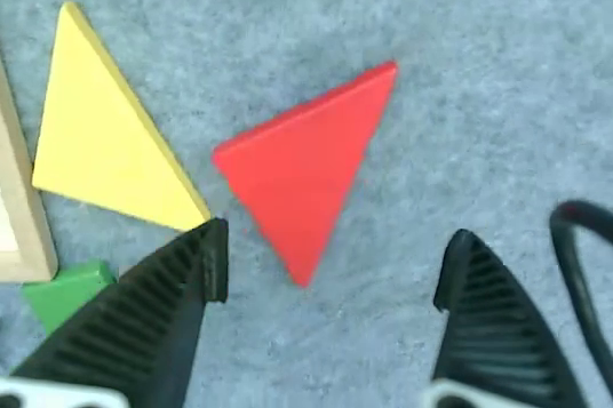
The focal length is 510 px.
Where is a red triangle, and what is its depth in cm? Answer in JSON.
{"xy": [310, 165], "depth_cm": 17.3}
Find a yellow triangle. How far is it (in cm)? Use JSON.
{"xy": [100, 143], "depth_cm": 17.2}
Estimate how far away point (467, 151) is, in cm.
17.9
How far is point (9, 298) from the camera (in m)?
0.217
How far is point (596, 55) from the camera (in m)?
0.162
